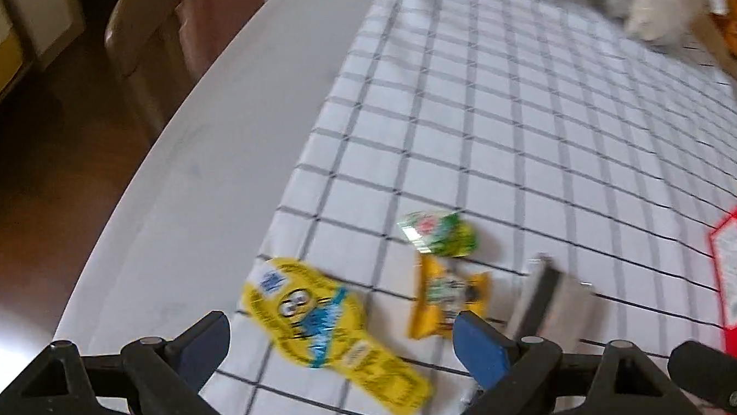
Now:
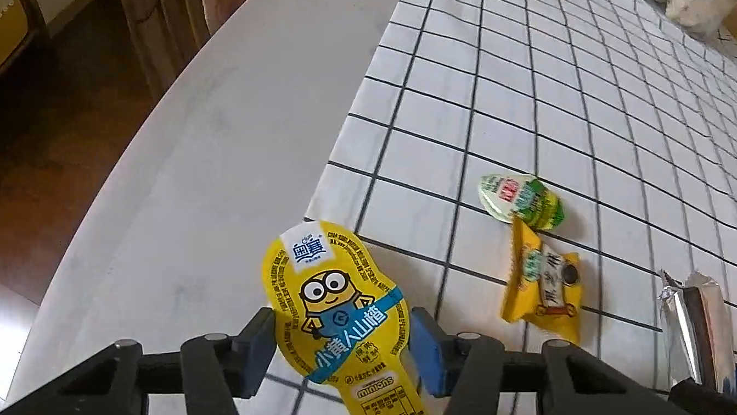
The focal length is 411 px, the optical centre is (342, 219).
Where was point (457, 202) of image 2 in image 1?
[386, 236]
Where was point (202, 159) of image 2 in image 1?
[180, 207]
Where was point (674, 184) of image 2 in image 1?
[606, 204]
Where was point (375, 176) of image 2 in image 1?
[317, 217]
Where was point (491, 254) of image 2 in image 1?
[413, 278]
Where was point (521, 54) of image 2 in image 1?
[462, 92]
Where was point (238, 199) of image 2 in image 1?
[209, 240]
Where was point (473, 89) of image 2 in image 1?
[412, 132]
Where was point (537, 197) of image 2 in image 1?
[454, 229]
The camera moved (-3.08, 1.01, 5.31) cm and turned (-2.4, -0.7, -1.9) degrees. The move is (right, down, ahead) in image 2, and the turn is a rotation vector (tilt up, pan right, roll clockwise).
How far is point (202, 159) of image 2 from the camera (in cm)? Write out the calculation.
Same point in image 1: (180, 207)
Lens distortion: too large to triangulate
Depth by eye ~ 22.0 cm
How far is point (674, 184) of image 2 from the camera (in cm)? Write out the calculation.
Same point in image 1: (606, 204)
Lens distortion: too large to triangulate
Depth by eye ~ 25.1 cm
